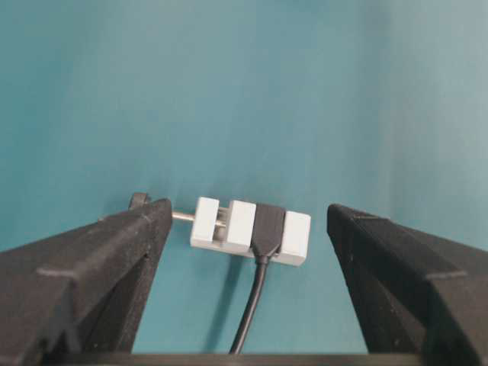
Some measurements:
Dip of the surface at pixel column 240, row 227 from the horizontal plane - 2°
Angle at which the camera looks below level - 66°
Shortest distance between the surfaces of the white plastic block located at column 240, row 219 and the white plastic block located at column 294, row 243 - 1.5 centimeters
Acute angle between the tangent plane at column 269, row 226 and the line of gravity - 85°
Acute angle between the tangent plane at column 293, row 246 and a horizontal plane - 0°
